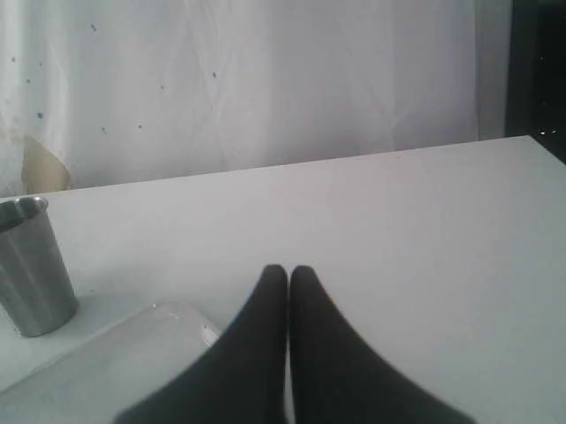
From where the picture was taken, point (399, 180) is about 64 cm away.
The photo places point (116, 232) at a depth of 65 cm.
The distance from the camera to point (26, 65) is 82 cm.
